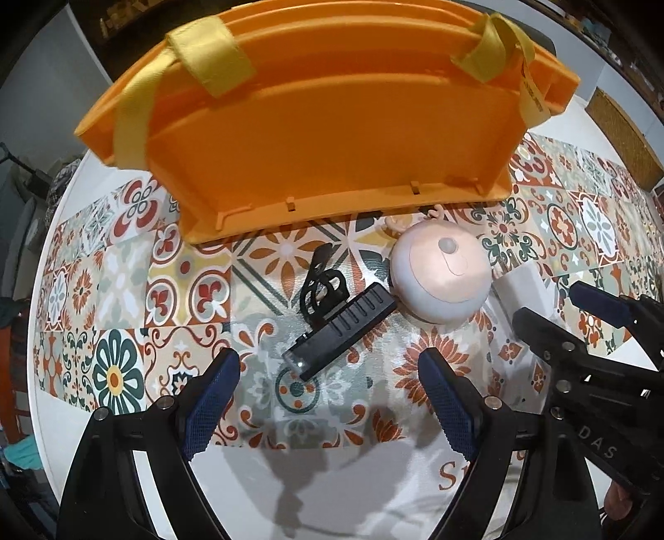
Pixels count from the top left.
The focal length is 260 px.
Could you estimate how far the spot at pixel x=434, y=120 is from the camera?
It's 11.2 cm away.
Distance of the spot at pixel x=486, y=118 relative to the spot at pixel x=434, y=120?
approx 3.5 cm
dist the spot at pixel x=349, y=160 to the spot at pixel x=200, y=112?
Around 9.4 cm.
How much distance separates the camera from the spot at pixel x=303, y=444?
About 14.5 cm.
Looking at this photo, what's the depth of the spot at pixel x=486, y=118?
About 10.5 cm.
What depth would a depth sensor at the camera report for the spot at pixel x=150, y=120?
Approximately 7.4 cm.
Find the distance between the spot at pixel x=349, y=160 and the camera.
Roughly 14.7 cm.
